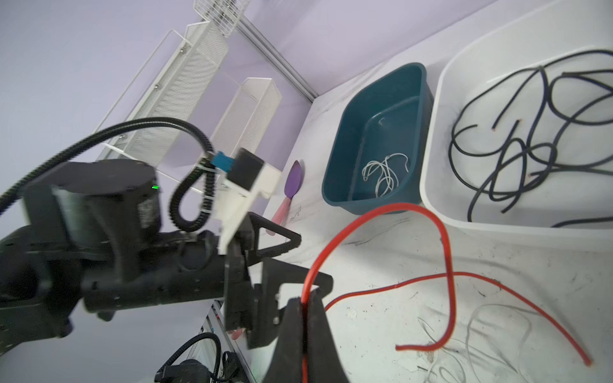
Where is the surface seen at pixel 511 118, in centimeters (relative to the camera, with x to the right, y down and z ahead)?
(25.4, -7.6, 26.1)

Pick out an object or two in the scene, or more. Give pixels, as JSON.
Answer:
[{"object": "red cable", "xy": [444, 238]}]

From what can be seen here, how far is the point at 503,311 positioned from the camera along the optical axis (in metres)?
0.196

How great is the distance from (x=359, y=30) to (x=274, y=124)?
1.157 ft

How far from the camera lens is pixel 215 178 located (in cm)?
20.2

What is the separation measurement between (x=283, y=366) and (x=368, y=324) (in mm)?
267

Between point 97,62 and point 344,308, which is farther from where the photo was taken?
point 97,62

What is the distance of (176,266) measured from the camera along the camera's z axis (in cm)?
18.6

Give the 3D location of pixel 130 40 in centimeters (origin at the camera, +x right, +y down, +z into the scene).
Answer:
(-41.4, -32.6, 51.6)

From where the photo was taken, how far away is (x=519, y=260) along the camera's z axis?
203mm

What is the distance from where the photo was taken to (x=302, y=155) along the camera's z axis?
2.131ft

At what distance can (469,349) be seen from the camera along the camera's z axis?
0.661 ft

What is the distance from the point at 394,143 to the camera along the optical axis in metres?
0.384

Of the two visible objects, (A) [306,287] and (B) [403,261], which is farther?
(B) [403,261]

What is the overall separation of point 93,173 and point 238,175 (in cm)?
10.0

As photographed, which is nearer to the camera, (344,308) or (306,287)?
(306,287)

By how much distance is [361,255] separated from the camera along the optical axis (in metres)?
0.334

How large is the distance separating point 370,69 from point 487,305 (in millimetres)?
545
